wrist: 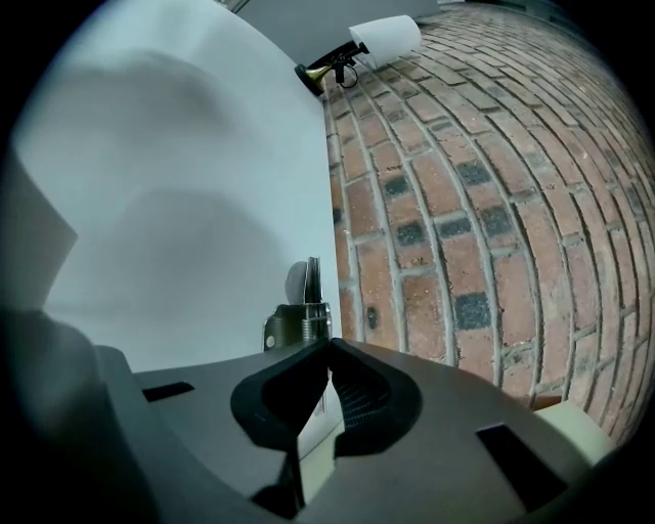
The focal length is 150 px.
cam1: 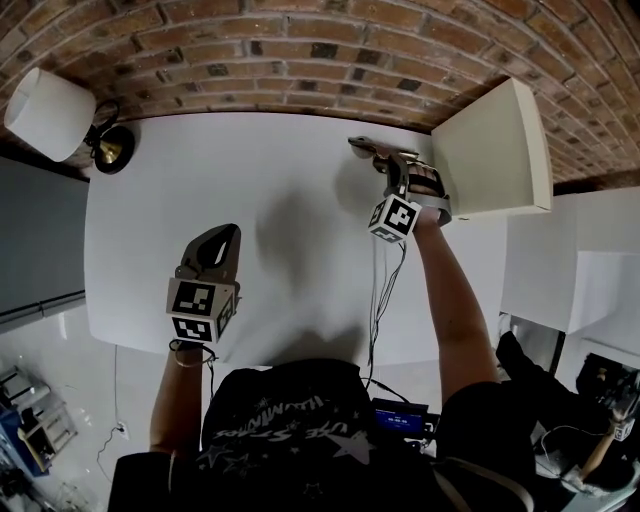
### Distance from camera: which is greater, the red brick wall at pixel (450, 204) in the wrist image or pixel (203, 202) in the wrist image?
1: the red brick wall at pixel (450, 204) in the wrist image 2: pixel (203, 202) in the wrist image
1

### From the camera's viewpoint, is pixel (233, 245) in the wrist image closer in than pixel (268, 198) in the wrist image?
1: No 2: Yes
2

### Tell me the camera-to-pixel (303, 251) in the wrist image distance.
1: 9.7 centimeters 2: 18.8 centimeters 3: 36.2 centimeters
2

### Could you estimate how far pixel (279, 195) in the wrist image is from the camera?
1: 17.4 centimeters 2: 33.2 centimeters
1

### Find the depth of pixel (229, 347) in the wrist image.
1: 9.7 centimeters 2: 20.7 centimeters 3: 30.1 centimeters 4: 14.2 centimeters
1

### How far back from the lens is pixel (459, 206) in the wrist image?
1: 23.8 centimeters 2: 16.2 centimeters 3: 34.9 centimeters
2

